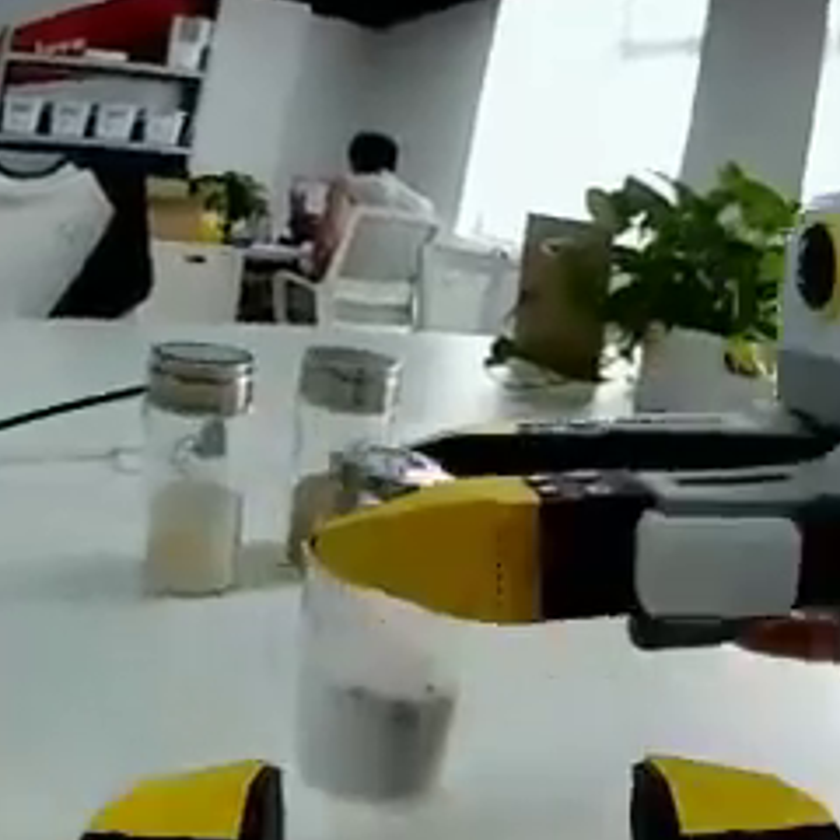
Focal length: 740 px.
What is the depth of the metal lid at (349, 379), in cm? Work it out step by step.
Actual size ≈ 5.3 cm
Endpoints: (301, 371), (398, 388)
Size in the image = sqrt((398 - 301)^2 + (388 - 371)^2) = 98 px
Distance from the camera = focal length * actual size / size in the image = 740 * 5.3 / 98 = 40.0 cm
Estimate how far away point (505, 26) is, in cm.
401.3
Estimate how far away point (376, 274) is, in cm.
276.5
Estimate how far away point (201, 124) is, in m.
4.525
